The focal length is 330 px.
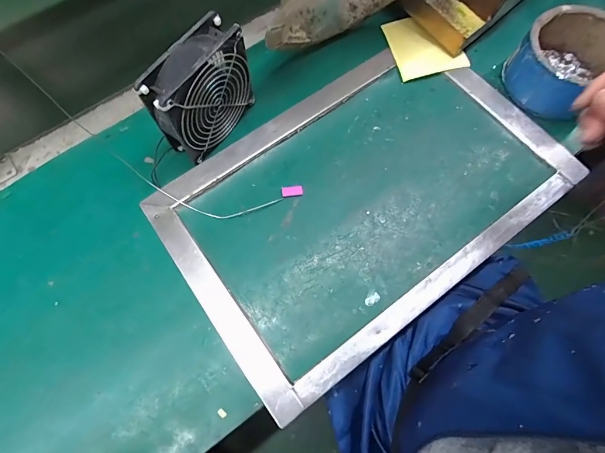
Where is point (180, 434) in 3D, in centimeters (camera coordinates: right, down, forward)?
(-11.8, 20.1, 31.8)

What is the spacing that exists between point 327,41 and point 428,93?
15.8 centimetres

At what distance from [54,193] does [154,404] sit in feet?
0.919

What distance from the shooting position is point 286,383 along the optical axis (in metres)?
0.332

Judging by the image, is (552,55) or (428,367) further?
(552,55)

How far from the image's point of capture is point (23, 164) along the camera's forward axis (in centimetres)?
42.3

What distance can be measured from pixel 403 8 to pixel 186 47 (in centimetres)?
31.3

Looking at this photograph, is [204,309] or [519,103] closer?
[204,309]

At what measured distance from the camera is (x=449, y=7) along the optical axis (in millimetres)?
454

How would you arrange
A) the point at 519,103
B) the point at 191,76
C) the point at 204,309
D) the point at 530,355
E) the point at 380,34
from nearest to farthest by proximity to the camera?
the point at 530,355, the point at 191,76, the point at 204,309, the point at 519,103, the point at 380,34

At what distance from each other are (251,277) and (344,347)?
0.125 metres

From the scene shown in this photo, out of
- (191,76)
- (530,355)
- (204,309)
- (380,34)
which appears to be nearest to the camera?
(530,355)

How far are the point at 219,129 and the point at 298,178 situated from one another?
11.3cm

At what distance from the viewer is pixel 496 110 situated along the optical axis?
436 millimetres

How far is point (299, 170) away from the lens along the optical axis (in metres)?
0.415

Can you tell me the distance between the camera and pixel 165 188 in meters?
0.399

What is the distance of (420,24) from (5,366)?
2.157 ft

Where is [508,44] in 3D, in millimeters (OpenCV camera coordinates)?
(301, -266, 488)

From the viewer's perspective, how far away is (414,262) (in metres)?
0.377

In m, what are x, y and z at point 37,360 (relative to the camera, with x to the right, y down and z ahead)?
(-0.281, 0.142, 0.348)

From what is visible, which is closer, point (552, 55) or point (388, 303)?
point (388, 303)

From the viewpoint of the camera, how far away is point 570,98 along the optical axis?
392mm

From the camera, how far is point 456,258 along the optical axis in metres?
0.371
